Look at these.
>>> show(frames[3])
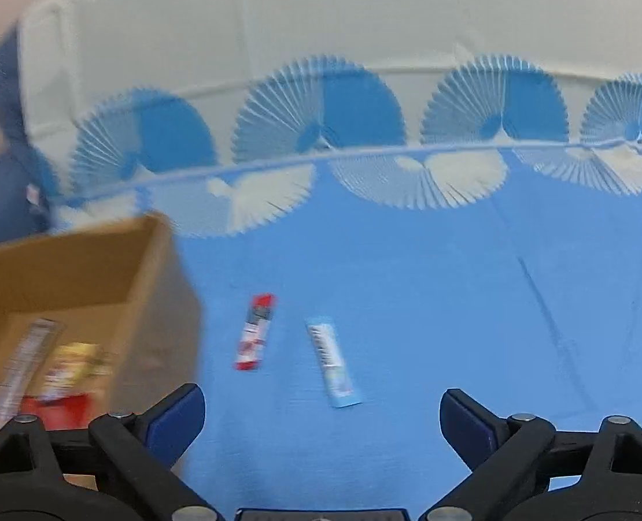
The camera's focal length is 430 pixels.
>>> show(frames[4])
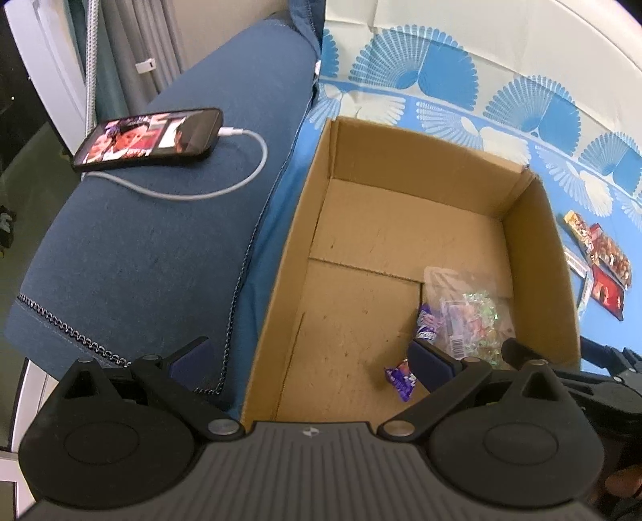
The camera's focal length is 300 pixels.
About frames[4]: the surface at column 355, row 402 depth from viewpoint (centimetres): 26
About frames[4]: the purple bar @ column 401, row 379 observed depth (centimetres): 26
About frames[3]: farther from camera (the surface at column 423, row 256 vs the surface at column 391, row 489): surface at column 423, row 256
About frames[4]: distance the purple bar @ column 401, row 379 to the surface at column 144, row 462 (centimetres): 25
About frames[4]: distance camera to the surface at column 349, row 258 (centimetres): 33
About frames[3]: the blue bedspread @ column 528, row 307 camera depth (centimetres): 39
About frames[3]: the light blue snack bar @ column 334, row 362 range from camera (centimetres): 37
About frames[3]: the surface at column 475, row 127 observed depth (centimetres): 64
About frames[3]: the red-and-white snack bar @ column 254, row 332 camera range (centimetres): 42
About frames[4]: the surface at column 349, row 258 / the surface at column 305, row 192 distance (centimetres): 11
